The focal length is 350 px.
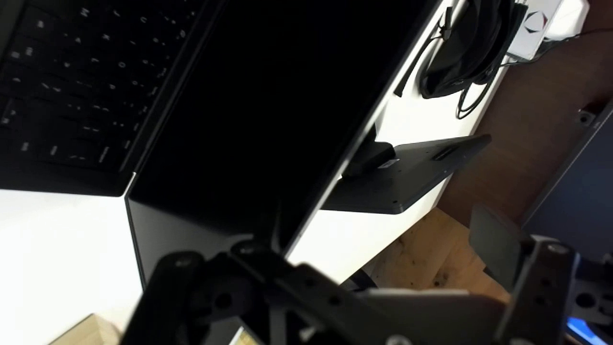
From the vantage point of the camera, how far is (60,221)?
31.9 centimetres

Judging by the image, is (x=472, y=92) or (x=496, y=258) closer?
(x=496, y=258)

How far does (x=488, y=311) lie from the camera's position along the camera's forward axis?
9.0 cm

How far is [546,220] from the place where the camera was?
1117 millimetres

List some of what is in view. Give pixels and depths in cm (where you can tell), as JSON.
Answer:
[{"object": "laptop", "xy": [201, 96]}, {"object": "keyboard", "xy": [96, 86], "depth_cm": 24.3}]

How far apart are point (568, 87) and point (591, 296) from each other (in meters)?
1.11

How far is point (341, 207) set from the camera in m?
0.48

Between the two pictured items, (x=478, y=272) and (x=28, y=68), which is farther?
(x=478, y=272)

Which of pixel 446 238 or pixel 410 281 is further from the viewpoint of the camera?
pixel 410 281

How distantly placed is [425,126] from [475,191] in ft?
1.96

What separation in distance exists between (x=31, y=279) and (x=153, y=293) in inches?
12.94

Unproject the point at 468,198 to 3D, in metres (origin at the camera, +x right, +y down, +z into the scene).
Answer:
(0.616, 0.092, 1.355)

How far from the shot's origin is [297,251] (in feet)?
2.41

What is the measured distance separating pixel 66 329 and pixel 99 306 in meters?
0.04

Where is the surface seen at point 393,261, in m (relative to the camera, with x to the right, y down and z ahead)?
(0.510, 0.528, 2.117)

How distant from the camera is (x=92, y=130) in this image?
25.6cm

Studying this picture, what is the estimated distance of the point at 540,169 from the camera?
3.635ft

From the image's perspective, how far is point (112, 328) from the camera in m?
0.42
